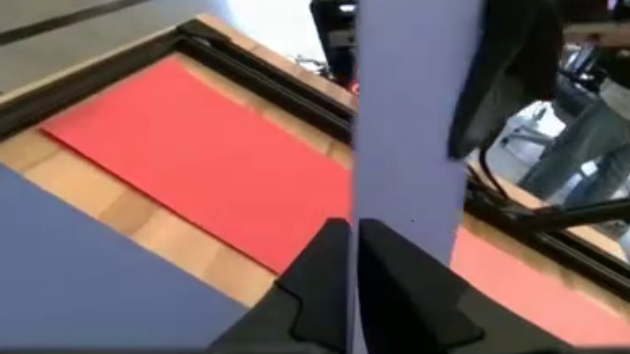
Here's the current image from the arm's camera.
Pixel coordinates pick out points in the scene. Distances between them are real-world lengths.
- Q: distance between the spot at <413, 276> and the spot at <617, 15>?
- 21.5 cm.
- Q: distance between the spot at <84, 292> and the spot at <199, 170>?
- 18.3 cm.
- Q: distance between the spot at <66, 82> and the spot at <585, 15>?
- 43.2 cm.
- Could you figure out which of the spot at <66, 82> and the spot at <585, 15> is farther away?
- The spot at <66, 82>.
